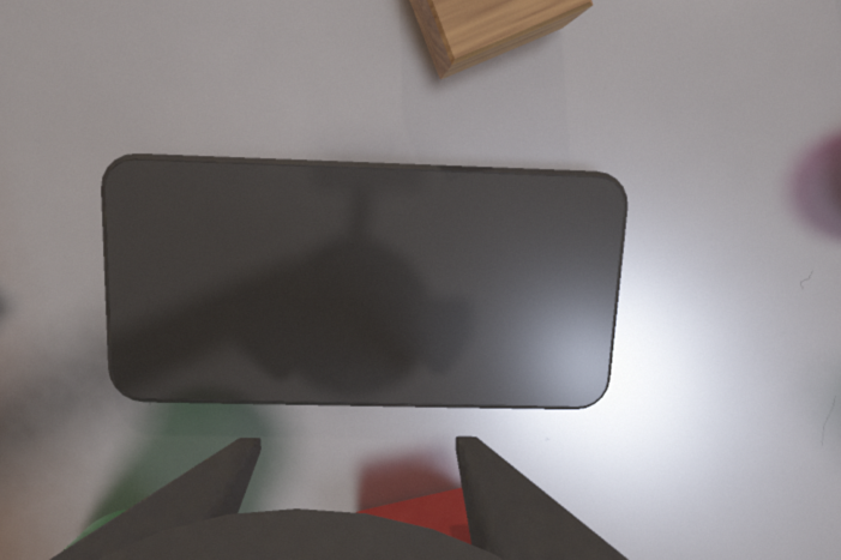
On which side, left or right, of the fingers is the block seen at (490, 18)? Right.
Please estimate the fingertips' distance from the spot at pixel (744, 365). No need to be exact. Approximately 130 mm.
lateral delta fingertips to the spot at pixel (757, 479)
No need to be exact. 131 mm right.
How far is the spot at pixel (468, 362) from where the fingertips are? No need to be exact. Approximately 45 mm.
How far is the block seen at (490, 18) displaced vertically from the end effector's aim, in the end effector frame? No need to be exact. 106 mm up.
How far off are the gripper fingertips from the phone seen at (360, 282)? No need to be exact. Approximately 47 mm.
The block seen at (490, 18): how far in front of the fingers, along the direction the hand points? No need to be exact. Approximately 16 mm.
What is the depth gap between the gripper fingertips and the spot at pixel (757, 479), along the approach direction only? No need to be exact. Approximately 41 mm.
